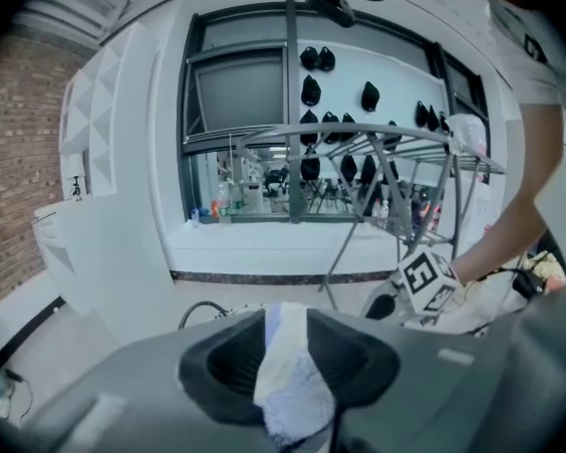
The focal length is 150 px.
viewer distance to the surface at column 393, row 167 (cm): 108.9
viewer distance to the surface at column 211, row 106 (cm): 112.6
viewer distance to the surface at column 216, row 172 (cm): 129.7
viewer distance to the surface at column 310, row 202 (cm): 131.2
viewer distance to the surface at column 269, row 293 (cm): 95.9
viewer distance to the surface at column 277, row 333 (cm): 35.5
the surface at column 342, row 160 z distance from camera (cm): 110.5
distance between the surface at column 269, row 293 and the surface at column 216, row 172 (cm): 113.9
